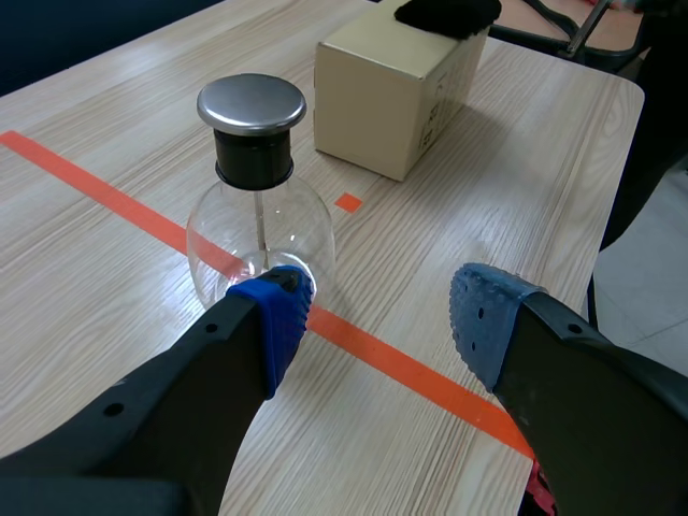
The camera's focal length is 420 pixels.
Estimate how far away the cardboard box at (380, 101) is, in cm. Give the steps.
True span ≈ 12.6 cm
Endpoints: (356, 164), (409, 27)
Apparent span = √((409 − 356)² + (164 − 27)²) = 147 px
Depth = focal length × true span ÷ apparent span = 420 × 12.6 ÷ 147 = 36.0 cm
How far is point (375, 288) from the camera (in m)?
0.319
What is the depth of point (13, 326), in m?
0.280
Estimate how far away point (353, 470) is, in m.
0.239
